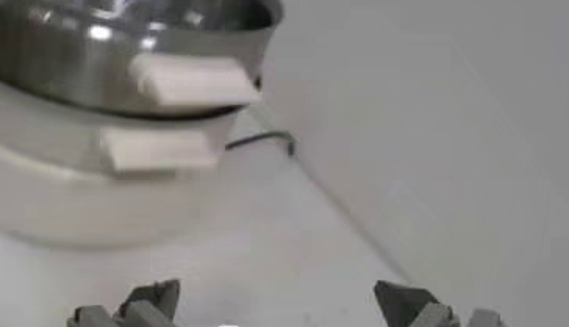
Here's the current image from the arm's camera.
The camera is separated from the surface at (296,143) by sixty-four centimetres.
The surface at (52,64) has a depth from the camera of thirty-three centimetres.
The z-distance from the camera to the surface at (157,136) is thirty-eight centimetres.
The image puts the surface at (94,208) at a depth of forty centimetres.
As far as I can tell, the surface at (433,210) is fifty-seven centimetres from the camera.
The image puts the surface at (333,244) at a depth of fifty-two centimetres.
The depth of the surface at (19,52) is thirty-three centimetres.
